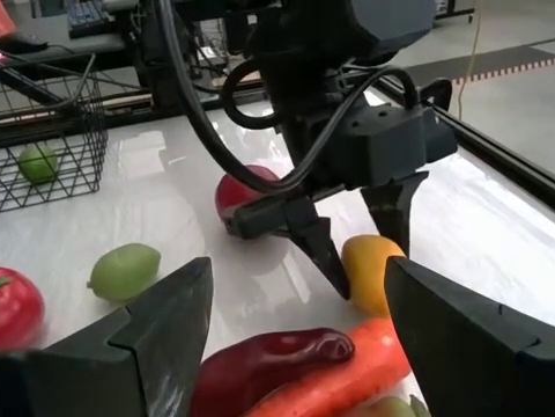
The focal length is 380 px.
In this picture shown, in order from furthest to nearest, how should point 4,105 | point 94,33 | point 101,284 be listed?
1. point 94,33
2. point 4,105
3. point 101,284

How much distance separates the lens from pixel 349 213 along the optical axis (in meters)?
0.399

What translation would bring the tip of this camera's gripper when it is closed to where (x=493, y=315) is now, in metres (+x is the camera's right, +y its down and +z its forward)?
(0.033, 0.000, -0.039)

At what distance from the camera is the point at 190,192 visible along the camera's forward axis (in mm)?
452

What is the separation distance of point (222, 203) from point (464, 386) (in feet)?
0.992

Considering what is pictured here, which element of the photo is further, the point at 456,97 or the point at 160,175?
the point at 456,97

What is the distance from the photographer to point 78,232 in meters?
0.402

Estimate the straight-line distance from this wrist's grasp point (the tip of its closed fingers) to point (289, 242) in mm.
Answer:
259

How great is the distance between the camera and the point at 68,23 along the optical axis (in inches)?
40.60

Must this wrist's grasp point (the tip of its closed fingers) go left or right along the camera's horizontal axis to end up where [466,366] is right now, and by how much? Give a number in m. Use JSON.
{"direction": "right", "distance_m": 0.029}

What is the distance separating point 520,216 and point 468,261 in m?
0.093

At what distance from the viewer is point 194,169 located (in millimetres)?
496

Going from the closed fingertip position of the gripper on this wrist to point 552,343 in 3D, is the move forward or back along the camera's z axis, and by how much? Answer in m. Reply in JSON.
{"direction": "back", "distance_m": 0.049}

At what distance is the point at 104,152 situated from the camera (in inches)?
21.86

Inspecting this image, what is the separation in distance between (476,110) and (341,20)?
111.61 inches

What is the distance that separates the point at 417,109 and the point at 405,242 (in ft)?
0.387

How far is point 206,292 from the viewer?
9.8cm

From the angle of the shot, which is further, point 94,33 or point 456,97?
point 456,97

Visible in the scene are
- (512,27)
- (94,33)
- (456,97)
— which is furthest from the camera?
(512,27)

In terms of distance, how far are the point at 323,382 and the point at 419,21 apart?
0.676ft

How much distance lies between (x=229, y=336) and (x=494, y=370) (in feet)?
0.796

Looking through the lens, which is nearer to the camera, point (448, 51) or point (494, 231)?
point (494, 231)

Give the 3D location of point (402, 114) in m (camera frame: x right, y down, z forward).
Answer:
(0.074, -0.056, 0.227)

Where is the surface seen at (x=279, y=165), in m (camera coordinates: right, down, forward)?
(0.002, -0.056, 0.490)

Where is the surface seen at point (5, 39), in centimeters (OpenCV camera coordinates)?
(-61.7, -38.1, 82.5)

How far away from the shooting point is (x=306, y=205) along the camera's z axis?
0.254 metres

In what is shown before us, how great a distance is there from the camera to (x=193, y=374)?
89 millimetres
